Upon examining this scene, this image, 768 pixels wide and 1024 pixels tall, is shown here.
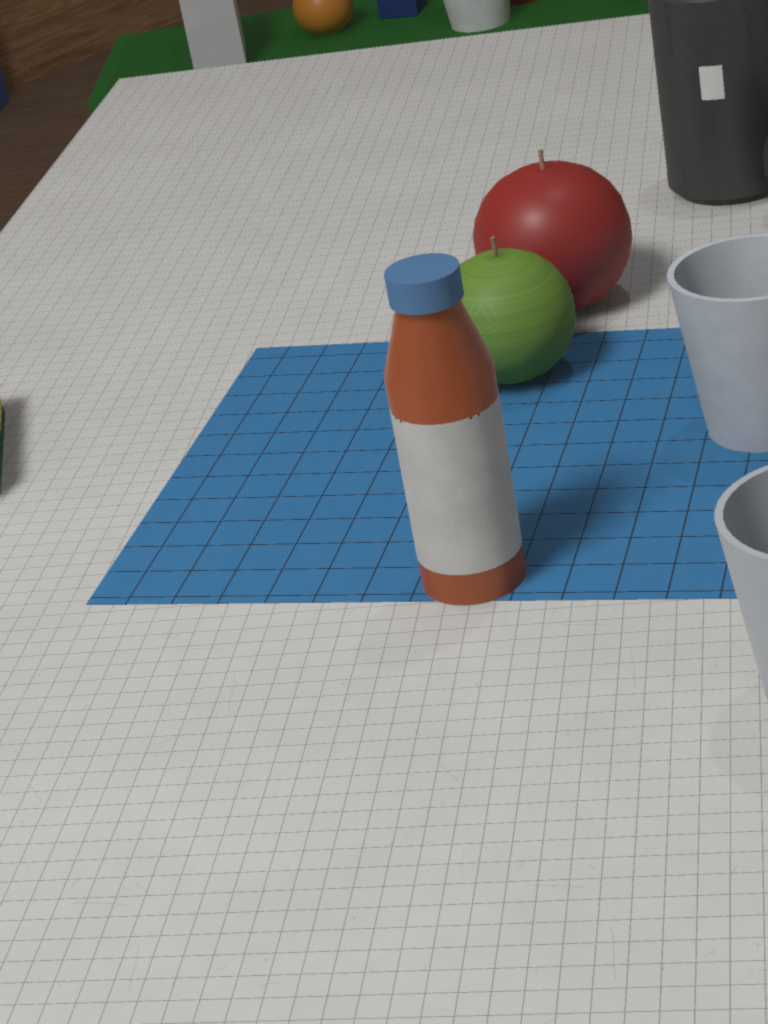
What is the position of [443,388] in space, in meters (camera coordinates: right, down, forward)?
(0.023, -0.049, 0.824)

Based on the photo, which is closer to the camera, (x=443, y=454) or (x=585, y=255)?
(x=443, y=454)

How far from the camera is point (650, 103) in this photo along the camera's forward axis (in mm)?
1382

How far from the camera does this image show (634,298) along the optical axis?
1115mm

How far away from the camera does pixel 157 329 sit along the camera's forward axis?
1.187 metres

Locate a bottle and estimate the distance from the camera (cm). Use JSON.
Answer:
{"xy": [450, 437], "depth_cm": 83.3}

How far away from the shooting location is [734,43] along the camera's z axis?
1153 millimetres

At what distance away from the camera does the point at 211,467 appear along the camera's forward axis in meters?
1.023

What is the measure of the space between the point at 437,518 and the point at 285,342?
312 millimetres

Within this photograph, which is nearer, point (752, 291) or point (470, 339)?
point (470, 339)

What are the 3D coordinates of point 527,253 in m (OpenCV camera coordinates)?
(0.071, -0.127, 1.031)

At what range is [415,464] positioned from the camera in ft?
2.775

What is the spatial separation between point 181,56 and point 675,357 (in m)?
1.349

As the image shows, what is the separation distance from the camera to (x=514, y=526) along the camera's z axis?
868mm

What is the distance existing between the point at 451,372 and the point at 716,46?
418 mm

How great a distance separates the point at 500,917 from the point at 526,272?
1.330 feet

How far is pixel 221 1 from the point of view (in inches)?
84.71

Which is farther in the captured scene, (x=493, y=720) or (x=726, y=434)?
(x=726, y=434)
